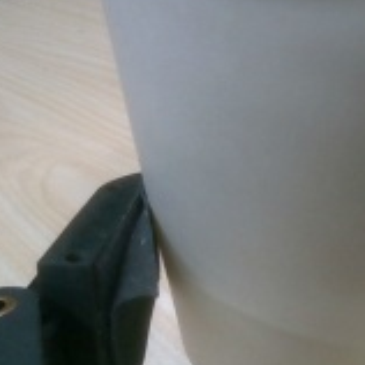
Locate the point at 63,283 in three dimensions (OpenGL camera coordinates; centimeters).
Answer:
(-1.4, -1.2, -6.3)

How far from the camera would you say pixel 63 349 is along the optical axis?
65 mm

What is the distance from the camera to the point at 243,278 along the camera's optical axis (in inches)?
2.67

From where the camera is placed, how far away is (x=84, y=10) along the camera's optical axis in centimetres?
52.7

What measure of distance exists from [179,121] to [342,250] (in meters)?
0.03

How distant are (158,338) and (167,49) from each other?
0.14 m

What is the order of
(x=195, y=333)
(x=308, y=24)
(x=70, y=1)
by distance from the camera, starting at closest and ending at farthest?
(x=308, y=24) < (x=195, y=333) < (x=70, y=1)

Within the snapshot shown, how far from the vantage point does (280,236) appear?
61 millimetres

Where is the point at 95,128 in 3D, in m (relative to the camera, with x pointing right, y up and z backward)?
(-0.050, 0.032, -0.309)

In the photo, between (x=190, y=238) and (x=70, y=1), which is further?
(x=70, y=1)

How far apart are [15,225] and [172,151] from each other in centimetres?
19.4

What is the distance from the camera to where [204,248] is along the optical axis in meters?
0.07

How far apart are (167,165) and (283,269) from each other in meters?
0.02

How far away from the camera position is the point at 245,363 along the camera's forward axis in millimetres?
81

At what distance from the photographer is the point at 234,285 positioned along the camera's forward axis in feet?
0.23

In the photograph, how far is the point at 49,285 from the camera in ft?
0.21
